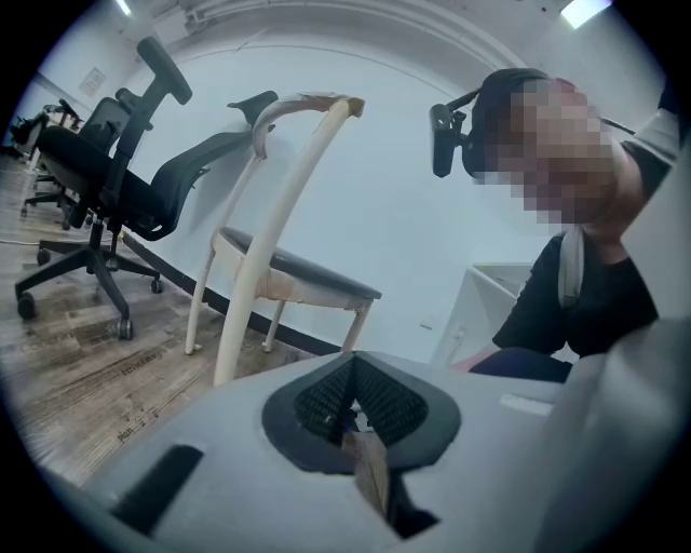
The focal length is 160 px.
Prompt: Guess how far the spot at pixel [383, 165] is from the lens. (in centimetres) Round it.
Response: 77 cm.

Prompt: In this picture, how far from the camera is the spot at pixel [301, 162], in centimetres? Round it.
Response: 17 cm.

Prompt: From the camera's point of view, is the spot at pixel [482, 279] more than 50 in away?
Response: No.

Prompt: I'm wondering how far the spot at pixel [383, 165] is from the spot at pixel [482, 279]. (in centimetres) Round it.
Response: 90 cm.

